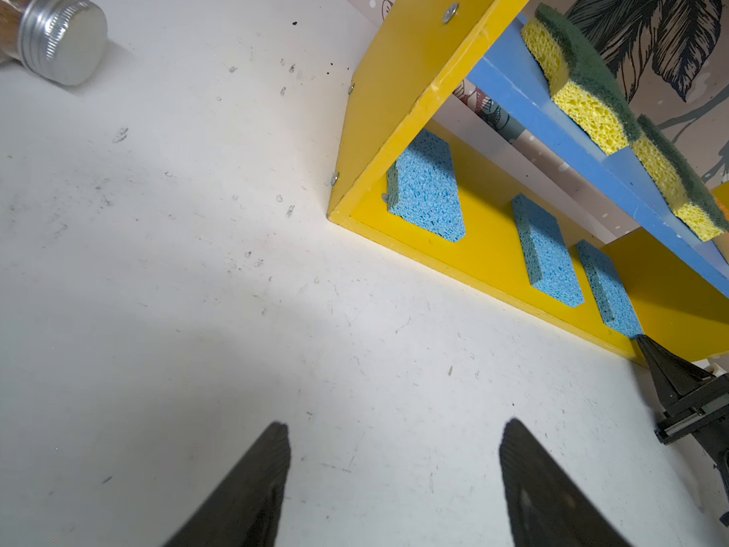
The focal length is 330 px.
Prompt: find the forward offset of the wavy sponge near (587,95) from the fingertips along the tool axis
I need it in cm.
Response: 15.1 cm.

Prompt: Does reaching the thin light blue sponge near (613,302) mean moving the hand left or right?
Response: Right.

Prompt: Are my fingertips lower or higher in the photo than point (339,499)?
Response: Higher.

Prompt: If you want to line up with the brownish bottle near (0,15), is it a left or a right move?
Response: Left.

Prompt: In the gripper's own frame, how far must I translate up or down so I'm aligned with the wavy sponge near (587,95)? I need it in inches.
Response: Up 2.9 in.

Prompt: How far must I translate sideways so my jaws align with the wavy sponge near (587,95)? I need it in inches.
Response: Right 4.6 in.

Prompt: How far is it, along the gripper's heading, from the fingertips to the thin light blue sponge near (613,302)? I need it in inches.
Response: 11.1 in.

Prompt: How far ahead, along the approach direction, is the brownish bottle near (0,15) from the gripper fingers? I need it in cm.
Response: 11.1 cm.

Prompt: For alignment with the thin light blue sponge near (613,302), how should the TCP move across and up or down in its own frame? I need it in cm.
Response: Right 28.5 cm / down 16.4 cm.

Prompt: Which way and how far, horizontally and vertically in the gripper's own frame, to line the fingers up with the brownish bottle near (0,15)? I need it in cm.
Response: Left 16.8 cm / up 10.6 cm.

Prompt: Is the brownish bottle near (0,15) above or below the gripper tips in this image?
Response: Above.

